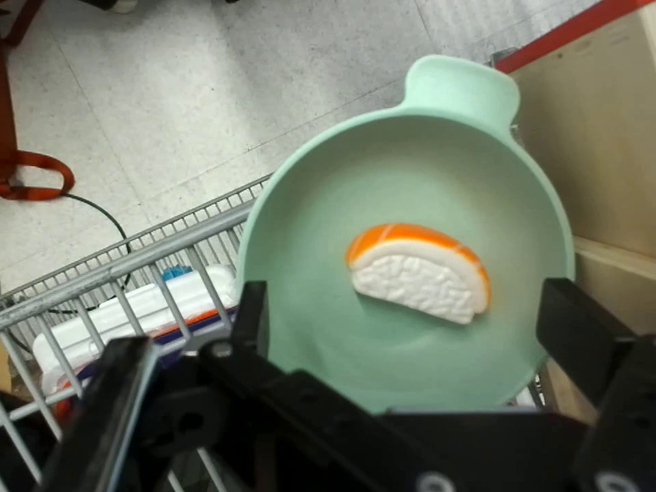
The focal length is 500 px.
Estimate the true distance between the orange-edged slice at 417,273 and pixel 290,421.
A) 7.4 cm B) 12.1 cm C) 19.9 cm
B

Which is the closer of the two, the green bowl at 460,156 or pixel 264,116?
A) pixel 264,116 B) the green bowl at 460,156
B

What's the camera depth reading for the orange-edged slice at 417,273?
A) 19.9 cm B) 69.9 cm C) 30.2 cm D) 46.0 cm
A

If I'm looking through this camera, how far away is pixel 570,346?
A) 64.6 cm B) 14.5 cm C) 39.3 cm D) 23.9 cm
B

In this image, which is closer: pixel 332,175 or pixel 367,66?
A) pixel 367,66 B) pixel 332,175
B

